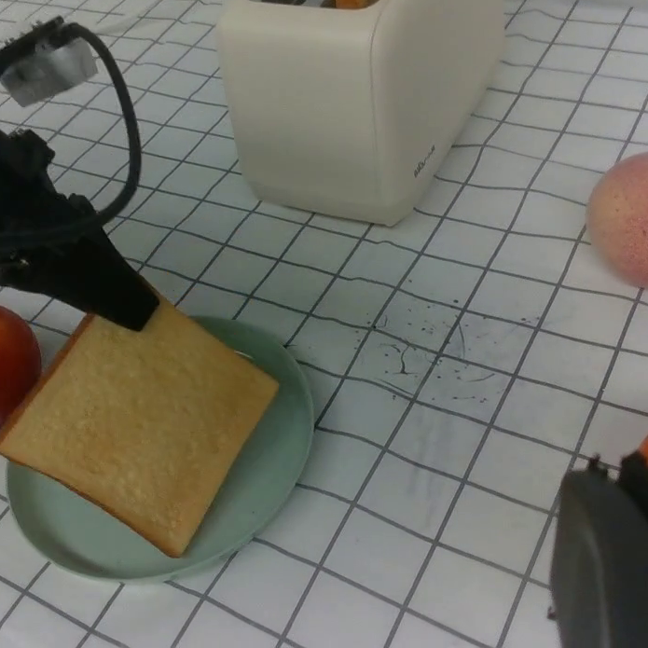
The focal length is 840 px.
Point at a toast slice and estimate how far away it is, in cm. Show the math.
Location: (133, 422)
Edge pixels: (86, 499), (194, 321)
Size in pixels = sqrt((194 - 86)**2 + (499 - 321)**2) = 208 px
Actual size ~ 11.3 cm
Distance = focal length * actual size / size in pixels = 840 * 11.3 / 208 = 45.6 cm
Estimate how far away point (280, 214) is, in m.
0.650
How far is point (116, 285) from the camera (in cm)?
43.8
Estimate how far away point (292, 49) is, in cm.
51.5
